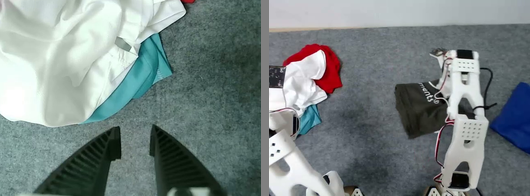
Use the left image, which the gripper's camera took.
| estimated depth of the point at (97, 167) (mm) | 93 |
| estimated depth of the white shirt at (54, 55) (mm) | 197 |
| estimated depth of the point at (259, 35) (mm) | 239 |
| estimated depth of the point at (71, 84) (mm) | 225 |
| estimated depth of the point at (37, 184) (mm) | 308 |
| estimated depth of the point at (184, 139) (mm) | 257 |
